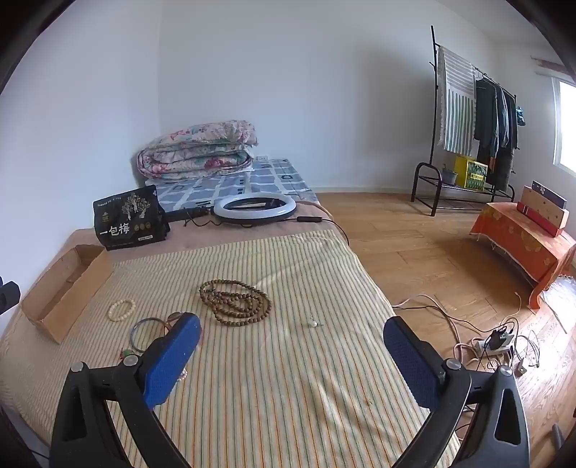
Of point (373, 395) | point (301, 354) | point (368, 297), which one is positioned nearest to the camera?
point (373, 395)

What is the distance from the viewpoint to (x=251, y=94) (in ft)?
4.479

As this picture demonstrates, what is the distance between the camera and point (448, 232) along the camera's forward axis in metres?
1.265

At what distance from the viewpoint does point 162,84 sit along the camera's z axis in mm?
1166

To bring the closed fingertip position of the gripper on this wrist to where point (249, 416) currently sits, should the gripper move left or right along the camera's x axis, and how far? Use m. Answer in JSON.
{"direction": "left", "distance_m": 0.046}

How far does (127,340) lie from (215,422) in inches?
7.94

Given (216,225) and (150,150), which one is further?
(150,150)

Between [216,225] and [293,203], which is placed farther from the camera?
[293,203]

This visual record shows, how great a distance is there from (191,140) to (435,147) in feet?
6.033

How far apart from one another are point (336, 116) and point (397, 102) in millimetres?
611

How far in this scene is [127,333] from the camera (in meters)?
0.277

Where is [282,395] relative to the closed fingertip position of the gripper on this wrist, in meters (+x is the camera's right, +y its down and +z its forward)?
(-0.009, 0.134, 0.092)

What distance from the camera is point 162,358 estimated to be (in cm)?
6.7

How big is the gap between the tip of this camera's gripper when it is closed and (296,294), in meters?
0.244

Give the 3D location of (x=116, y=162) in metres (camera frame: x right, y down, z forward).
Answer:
(-0.954, -0.484, 0.868)

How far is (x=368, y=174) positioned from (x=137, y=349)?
78.97 inches

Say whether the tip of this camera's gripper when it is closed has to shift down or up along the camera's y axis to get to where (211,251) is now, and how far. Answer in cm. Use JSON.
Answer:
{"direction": "up", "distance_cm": 3.4}

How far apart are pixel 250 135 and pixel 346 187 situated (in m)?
1.044

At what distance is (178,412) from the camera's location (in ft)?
0.613

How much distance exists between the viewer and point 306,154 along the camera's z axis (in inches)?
66.29

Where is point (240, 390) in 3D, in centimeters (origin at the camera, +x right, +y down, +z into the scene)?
(-5.9, 17.0, 22.4)

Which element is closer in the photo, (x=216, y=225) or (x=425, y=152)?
(x=216, y=225)

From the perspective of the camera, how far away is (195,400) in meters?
0.206

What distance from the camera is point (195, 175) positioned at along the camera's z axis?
118.7 cm

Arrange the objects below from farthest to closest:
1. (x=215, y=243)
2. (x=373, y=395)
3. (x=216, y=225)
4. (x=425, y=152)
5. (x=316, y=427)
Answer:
1. (x=425, y=152)
2. (x=216, y=225)
3. (x=215, y=243)
4. (x=373, y=395)
5. (x=316, y=427)

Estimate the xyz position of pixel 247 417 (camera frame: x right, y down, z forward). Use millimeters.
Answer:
(-47, 188, 195)

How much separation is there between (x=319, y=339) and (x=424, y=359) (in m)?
0.242
